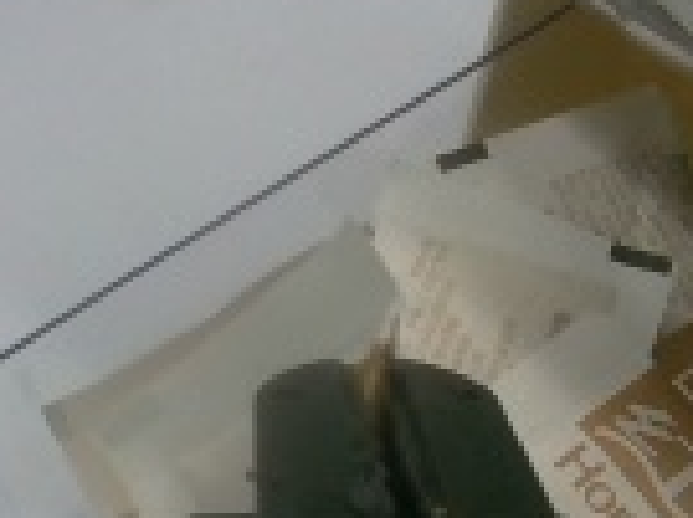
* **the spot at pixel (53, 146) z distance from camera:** 31cm
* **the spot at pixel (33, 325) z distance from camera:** 26cm
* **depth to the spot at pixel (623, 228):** 21cm
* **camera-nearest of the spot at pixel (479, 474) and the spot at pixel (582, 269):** the spot at pixel (479, 474)
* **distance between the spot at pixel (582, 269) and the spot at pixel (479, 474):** 10cm
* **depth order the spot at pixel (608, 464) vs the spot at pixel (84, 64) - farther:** the spot at pixel (84, 64)
